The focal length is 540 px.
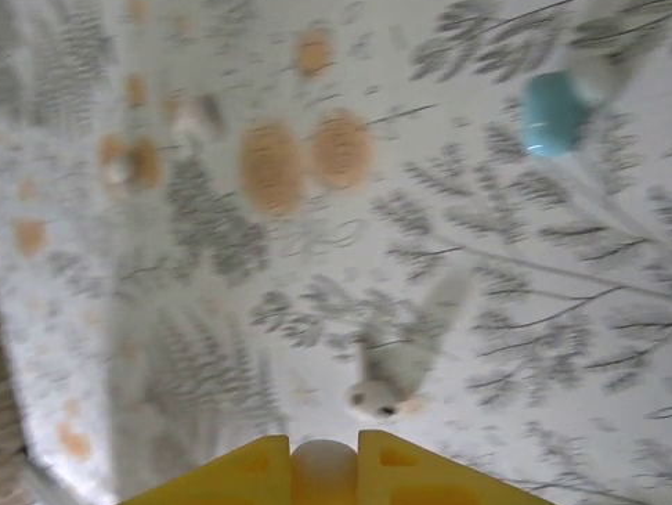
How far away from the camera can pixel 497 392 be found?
0.590ft

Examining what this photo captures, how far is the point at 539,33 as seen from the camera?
0.15 m

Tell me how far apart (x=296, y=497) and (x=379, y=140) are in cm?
13.3

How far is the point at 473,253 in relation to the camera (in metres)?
0.17

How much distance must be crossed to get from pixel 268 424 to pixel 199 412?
0.224ft

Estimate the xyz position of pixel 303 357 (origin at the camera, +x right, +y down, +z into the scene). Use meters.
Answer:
(-0.015, 0.048, 0.245)

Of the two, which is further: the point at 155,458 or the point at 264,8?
the point at 155,458

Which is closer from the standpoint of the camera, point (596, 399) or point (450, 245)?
point (596, 399)

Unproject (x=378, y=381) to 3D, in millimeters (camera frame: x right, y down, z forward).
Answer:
(17, 51, 215)

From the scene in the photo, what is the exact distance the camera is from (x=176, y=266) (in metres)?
0.30

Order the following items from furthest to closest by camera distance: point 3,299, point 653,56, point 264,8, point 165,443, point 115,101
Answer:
point 3,299 > point 165,443 > point 115,101 > point 264,8 > point 653,56

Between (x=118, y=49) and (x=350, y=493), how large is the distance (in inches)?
11.51

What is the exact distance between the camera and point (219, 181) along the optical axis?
0.853 feet

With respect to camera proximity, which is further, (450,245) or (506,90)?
(450,245)

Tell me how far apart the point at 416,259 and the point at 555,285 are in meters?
0.05

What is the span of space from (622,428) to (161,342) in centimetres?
26.5

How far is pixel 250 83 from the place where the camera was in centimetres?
23.0

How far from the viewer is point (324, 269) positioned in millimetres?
223

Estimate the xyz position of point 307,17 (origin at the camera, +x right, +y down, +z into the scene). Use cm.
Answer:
(-1.1, -8.8, 20.1)

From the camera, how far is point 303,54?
0.21 metres

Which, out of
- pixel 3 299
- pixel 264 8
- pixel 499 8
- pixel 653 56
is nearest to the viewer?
pixel 653 56

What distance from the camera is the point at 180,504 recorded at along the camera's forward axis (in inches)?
2.70

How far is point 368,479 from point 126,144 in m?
0.29
